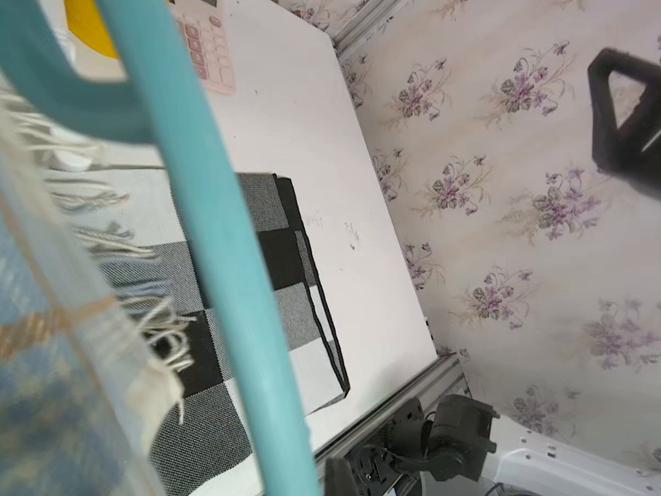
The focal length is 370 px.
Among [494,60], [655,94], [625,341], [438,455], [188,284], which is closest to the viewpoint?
[655,94]

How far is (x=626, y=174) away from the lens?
10.77 inches

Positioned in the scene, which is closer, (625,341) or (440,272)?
(625,341)

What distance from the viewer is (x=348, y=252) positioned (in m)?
0.634

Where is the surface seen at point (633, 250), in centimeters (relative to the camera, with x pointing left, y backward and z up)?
(-51.4, -64.2, -0.6)

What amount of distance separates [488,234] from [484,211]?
4.5 cm

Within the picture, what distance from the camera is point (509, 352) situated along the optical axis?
763 mm

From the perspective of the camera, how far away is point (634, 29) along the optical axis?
0.631 meters

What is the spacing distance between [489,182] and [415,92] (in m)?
0.255

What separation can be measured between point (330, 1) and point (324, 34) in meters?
0.059

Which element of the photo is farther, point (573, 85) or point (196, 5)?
point (573, 85)

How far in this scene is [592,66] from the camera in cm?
24.2

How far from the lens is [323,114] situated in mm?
719

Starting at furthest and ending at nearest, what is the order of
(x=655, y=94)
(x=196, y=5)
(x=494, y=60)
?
(x=494, y=60) > (x=196, y=5) > (x=655, y=94)

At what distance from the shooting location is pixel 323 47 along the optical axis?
2.655 ft

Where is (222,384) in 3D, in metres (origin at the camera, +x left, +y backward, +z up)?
(0.113, -0.371, -0.133)

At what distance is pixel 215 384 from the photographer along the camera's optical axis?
0.366m

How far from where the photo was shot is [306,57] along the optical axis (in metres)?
0.744

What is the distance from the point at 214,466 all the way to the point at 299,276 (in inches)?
9.48

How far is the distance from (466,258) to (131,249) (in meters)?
0.667

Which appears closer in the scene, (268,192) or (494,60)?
(268,192)

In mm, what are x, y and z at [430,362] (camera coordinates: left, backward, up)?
(-196, -725, -213)

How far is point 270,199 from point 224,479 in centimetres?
32.3
